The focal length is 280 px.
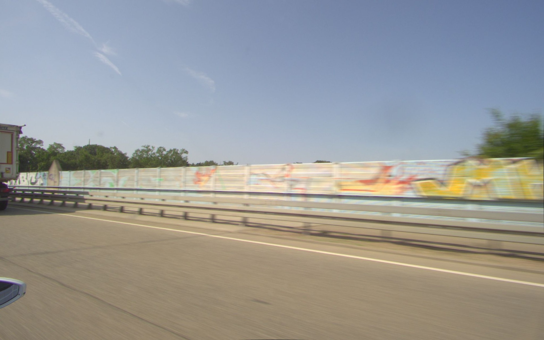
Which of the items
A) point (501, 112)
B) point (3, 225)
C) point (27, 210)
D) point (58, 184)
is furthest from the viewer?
point (58, 184)

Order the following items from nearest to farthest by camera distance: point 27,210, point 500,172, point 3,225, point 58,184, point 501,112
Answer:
point 500,172 < point 3,225 < point 501,112 < point 27,210 < point 58,184

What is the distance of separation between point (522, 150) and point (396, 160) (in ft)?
13.7

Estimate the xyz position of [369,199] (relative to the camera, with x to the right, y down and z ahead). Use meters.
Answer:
(3.27, 0.79, 9.41)

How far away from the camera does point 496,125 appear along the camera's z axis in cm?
984

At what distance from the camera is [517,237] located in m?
4.96

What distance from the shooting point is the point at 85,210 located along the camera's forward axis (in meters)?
12.5

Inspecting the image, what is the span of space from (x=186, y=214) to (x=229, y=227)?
241 centimetres

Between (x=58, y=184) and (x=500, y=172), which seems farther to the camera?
(x=58, y=184)

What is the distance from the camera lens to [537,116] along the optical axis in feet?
30.1

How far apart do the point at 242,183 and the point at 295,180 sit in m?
2.65

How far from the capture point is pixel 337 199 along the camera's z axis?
9973 mm

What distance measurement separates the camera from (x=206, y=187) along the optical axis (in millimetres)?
13356

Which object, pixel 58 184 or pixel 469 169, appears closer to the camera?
pixel 469 169

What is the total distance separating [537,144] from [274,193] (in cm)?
894

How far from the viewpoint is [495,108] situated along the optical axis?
32.9 ft

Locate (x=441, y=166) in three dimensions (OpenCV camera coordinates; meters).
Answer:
(5.07, -0.24, 8.35)

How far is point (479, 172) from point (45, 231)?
1234 centimetres

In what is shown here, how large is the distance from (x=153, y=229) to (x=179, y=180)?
6.50 metres

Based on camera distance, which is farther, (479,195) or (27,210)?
(27,210)

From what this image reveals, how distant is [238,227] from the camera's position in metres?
8.34

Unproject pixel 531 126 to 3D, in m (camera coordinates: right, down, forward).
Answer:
(8.47, -1.54, 9.10)

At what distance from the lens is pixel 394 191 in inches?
354
